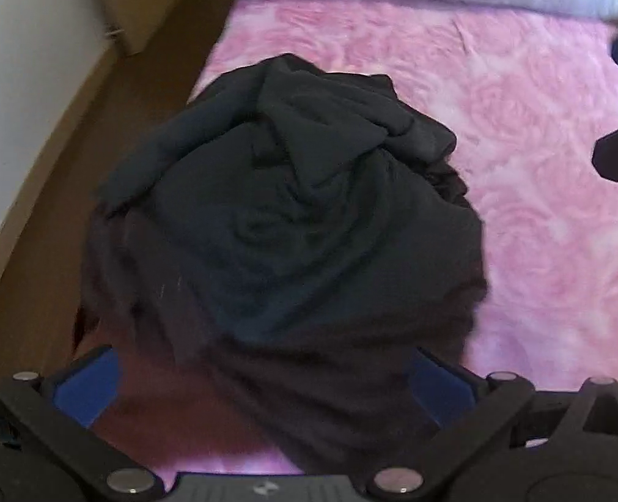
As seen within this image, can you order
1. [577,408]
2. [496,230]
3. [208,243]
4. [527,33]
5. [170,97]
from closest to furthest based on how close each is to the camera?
[577,408] < [208,243] < [496,230] < [527,33] < [170,97]

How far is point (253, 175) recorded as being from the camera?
0.853 feet

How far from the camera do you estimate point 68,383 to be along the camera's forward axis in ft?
0.311

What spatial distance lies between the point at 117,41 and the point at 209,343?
1.372 meters

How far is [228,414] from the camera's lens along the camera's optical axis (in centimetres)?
25.6

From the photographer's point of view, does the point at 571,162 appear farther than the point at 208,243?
Yes

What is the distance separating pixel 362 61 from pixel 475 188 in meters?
0.212

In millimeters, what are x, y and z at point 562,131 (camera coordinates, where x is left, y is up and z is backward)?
(-263, 121, -405)

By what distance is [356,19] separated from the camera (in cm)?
53.8

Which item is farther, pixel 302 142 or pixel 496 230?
pixel 496 230

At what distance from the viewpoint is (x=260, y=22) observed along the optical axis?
1.810 feet

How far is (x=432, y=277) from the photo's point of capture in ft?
0.868

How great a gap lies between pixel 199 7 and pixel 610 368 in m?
1.674

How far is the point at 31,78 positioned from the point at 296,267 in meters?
1.074

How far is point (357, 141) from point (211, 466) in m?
0.214

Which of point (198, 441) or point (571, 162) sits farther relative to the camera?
point (571, 162)

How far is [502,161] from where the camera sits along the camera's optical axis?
38.9cm

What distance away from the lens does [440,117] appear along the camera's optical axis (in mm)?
428

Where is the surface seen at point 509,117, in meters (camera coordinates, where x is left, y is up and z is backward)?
(-0.207, 0.136, -0.422)

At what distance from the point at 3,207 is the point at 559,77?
1.112 meters

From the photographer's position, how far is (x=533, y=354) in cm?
28.9

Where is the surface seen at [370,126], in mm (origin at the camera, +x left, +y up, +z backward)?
(-38, 75, -269)

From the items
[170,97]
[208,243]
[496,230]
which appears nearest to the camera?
[208,243]
